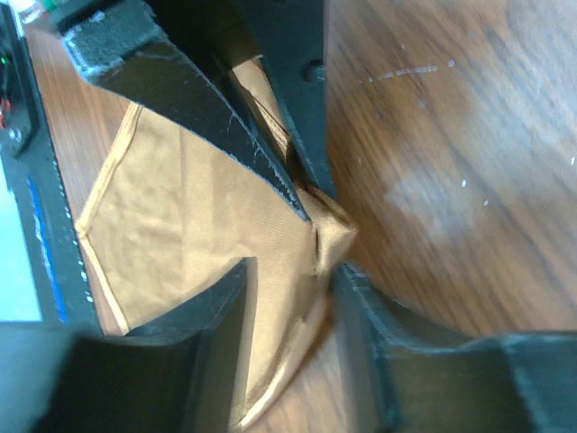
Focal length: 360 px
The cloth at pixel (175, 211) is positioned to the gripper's left.
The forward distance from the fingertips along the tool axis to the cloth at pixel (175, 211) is 0.091 m.
